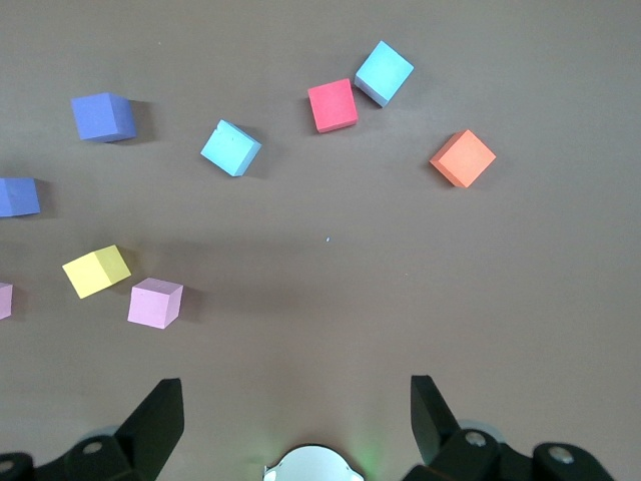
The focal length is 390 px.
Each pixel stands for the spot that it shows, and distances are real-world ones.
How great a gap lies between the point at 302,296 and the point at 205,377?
240 millimetres

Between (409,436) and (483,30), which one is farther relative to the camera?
(409,436)

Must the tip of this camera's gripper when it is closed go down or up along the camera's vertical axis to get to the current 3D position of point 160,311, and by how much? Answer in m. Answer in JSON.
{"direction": "down", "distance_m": 0.052}

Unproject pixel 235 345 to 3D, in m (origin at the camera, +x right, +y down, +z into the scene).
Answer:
(-0.156, 0.185, 0.695)

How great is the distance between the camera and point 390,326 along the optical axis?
0.68m

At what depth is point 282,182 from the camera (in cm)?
64.2

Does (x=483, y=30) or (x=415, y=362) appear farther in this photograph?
(x=415, y=362)

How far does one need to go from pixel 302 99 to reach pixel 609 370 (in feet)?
2.31

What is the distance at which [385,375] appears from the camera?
69.4cm

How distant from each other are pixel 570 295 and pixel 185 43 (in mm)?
756

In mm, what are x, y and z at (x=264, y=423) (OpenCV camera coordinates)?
(-108, 338, 720)

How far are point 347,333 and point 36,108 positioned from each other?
64.3 centimetres

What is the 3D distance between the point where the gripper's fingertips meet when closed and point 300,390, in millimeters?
582

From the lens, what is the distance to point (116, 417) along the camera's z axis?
73.1cm

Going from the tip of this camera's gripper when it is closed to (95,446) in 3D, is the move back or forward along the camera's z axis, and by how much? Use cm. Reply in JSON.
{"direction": "back", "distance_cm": 6.1}

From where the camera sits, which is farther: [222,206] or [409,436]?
[409,436]

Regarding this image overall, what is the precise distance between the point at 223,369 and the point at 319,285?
23.9 cm

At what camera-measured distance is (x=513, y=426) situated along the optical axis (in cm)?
70.1

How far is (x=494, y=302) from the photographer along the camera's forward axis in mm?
662

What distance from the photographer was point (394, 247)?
2.142 feet

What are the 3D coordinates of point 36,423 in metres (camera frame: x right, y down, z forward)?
(-0.551, 0.349, 0.740)

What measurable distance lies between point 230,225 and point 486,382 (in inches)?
20.79

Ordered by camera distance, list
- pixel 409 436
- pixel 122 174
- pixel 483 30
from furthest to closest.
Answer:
pixel 409 436 > pixel 122 174 > pixel 483 30

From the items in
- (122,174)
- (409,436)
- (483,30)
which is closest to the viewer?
(483,30)

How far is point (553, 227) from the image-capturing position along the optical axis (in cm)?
63.5

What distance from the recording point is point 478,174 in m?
0.57

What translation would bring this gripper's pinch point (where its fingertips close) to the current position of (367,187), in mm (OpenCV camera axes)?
(83, -149, 474)
